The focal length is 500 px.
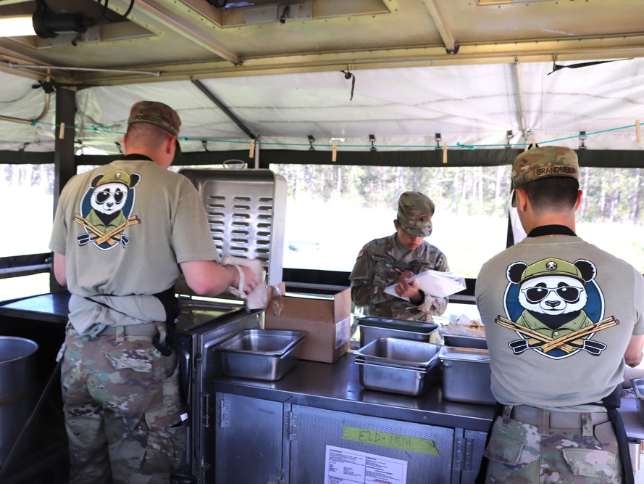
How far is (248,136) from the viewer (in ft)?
14.3

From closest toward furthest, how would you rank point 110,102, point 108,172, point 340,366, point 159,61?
1. point 108,172
2. point 340,366
3. point 159,61
4. point 110,102

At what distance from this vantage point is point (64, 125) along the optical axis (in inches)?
143

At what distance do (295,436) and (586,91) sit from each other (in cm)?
257

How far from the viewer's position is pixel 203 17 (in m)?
2.45

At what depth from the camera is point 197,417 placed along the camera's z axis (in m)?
2.11

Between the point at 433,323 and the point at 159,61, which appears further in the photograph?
the point at 159,61

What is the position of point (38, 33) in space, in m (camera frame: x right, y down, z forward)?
(-1.29, -0.95, 2.25)

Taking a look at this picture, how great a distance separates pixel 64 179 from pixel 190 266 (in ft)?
7.85

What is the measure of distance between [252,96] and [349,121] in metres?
0.78

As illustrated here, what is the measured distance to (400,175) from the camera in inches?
171

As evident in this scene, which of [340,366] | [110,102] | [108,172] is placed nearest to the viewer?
[108,172]

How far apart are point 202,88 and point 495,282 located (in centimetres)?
261

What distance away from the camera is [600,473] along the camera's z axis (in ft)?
4.93

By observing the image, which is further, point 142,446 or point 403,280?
point 403,280

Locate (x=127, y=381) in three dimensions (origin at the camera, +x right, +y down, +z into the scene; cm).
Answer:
(-75, 53, 191)

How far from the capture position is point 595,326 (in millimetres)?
1473

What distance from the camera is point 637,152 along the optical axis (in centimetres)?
364

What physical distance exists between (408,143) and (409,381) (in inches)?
101

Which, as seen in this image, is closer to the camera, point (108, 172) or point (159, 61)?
point (108, 172)

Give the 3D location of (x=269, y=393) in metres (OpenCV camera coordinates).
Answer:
(-0.21, 0.62, 2.03)

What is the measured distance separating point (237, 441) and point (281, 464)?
0.72 ft

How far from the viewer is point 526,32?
2524mm
